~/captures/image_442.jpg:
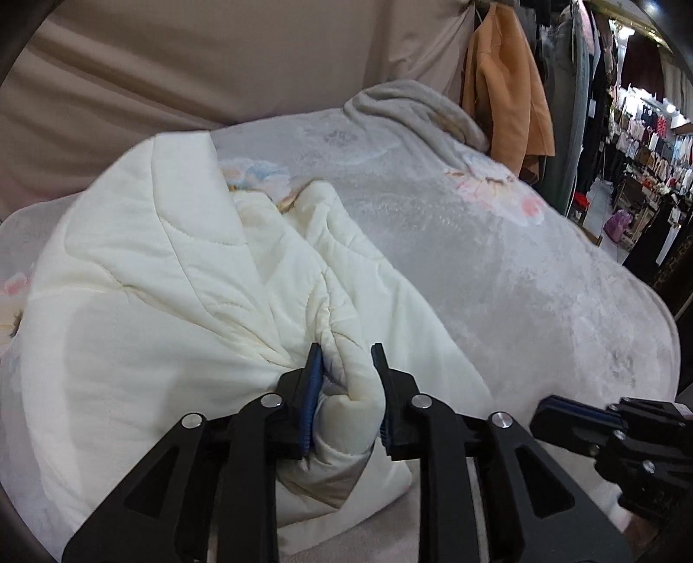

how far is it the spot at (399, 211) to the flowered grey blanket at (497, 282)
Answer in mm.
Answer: 157 millimeters.
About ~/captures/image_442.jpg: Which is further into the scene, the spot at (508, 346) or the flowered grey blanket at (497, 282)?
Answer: The flowered grey blanket at (497, 282).
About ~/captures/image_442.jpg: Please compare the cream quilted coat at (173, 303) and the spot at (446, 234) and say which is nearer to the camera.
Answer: The cream quilted coat at (173, 303).
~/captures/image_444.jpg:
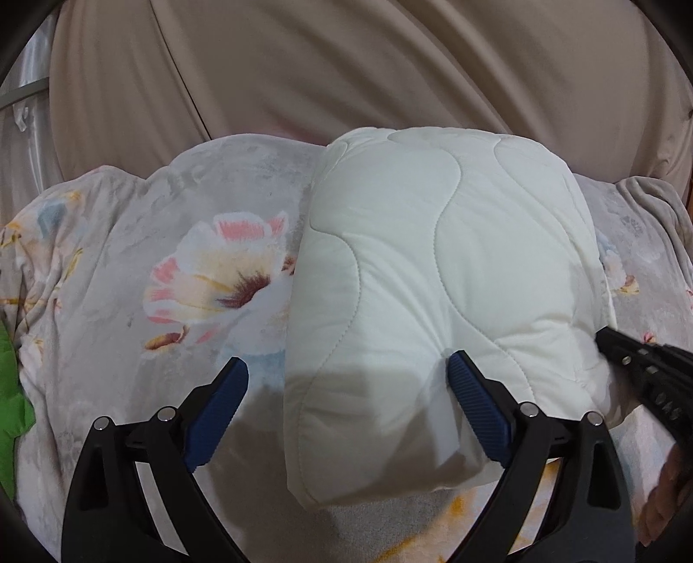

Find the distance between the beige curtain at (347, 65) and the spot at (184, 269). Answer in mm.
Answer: 356 millimeters.
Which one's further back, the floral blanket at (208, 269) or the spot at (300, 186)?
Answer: The spot at (300, 186).
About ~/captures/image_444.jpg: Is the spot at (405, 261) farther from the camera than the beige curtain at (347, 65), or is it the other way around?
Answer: The beige curtain at (347, 65).
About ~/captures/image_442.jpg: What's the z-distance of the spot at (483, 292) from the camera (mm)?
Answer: 258 millimeters.
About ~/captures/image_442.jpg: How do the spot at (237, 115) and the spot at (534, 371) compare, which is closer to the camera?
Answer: The spot at (534, 371).
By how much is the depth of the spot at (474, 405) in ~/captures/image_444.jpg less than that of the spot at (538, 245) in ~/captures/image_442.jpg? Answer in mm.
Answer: 239 millimeters.
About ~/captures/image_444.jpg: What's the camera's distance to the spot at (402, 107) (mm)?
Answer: 348 millimeters.
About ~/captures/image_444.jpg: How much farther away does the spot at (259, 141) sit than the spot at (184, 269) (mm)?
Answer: 107 millimeters.
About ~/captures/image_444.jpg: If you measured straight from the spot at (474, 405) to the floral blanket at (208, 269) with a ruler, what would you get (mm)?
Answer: 277 millimeters.
